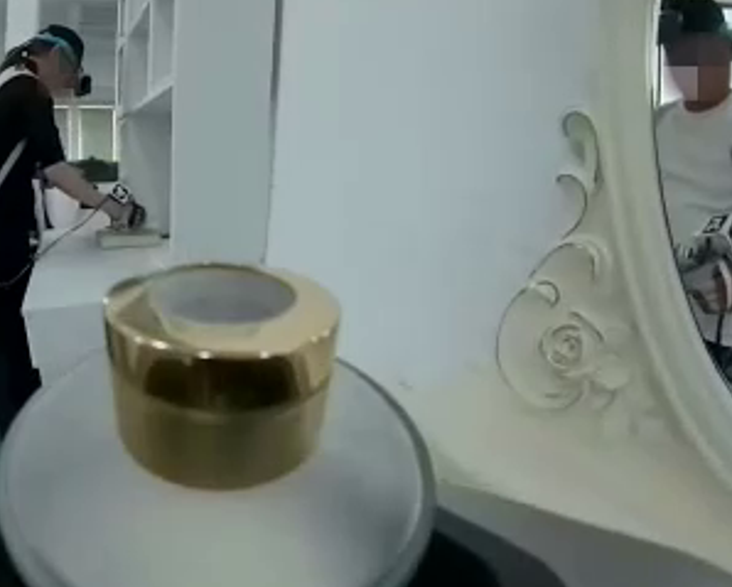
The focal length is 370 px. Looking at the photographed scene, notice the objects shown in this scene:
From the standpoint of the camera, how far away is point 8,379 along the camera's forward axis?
930 mm

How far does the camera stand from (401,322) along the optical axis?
70.6 centimetres

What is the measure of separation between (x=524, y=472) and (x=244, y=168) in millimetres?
882

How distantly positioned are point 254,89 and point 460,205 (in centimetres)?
63.3

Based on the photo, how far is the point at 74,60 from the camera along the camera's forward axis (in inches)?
38.63

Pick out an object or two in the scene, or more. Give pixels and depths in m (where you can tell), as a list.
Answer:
- gold cap (224, 372)
- small bottle (217, 524)
- person (13, 209): 0.847 m

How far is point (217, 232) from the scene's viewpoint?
0.916m

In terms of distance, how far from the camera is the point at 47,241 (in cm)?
109.9

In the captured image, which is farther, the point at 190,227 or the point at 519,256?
the point at 190,227

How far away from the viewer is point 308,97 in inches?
32.59

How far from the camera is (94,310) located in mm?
719

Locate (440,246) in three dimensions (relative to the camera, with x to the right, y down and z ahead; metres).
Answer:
(0.122, -0.075, 0.631)

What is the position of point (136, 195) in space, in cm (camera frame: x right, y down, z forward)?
(-99.1, -46.1, 140.3)

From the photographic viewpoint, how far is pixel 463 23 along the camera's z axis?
52.7cm

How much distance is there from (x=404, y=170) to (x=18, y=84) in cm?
128.1

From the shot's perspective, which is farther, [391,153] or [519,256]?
[391,153]

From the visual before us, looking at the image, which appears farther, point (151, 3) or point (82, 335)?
point (151, 3)

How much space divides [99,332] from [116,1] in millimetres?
3240
